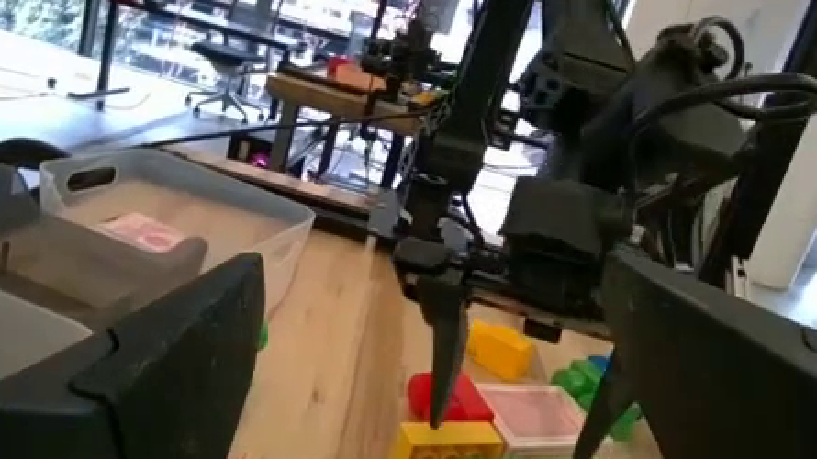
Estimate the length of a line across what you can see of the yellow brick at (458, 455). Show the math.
True span ≈ 6.7 cm
Opposite edges: (391, 455), (500, 455)
Span in the image = 500 − 391 = 109 px
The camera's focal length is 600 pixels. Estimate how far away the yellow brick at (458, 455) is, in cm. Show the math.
Distance = focal length × true span / span in the image = 600 × 6.7 / 109 = 36.9 cm
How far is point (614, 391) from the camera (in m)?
0.293
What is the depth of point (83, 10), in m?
4.558
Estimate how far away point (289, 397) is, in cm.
40.5
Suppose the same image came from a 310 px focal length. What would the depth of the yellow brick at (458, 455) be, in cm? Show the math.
Distance = focal length × true span / span in the image = 310 × 6.7 / 109 = 19.1 cm
